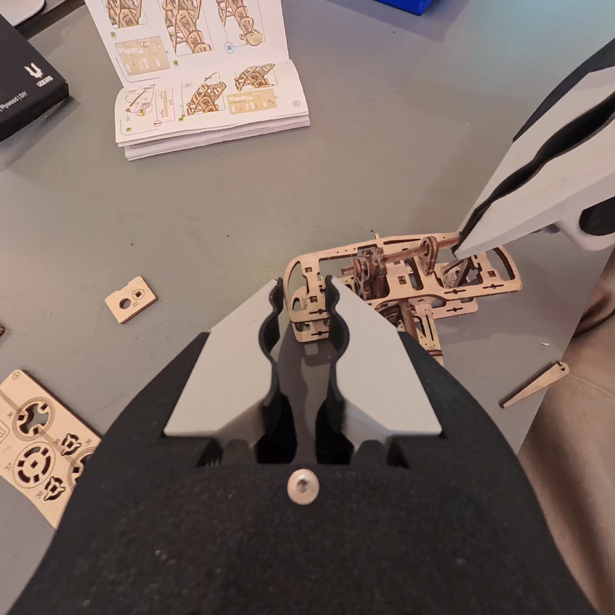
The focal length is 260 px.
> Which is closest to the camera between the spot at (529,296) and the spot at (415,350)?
It looks like the spot at (415,350) is nearer.
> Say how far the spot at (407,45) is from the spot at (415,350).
It comes to 34.4 centimeters.
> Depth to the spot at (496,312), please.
About 18.3 centimeters.
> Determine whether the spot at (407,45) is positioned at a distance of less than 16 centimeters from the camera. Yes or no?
No.
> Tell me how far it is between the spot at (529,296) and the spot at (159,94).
That's roughly 34.8 centimeters.
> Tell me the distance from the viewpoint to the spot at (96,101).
That's 24.9 centimeters.
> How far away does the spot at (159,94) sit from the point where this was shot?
It's roughly 23.1 centimeters from the lens.
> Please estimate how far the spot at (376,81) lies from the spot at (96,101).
Looks like 27.2 centimeters.
